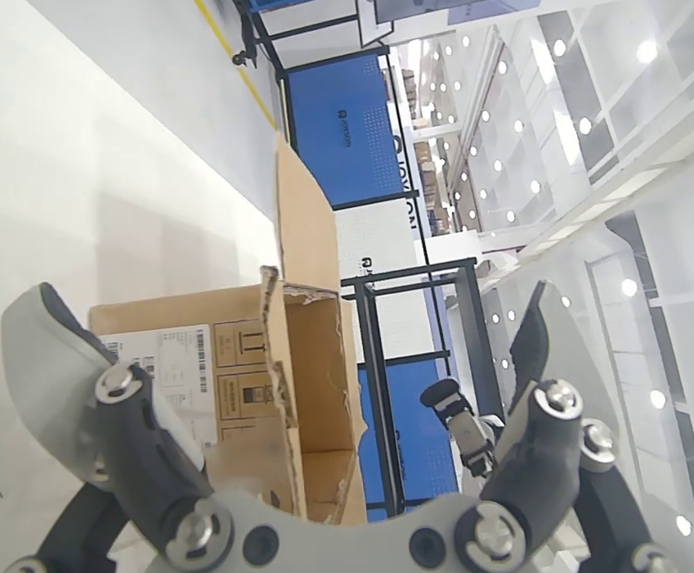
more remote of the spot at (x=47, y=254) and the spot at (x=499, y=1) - The spot at (x=499, y=1)
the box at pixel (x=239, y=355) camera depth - 0.3 m
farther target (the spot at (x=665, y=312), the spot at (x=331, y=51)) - The spot at (x=665, y=312)
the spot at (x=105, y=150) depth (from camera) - 0.3 m
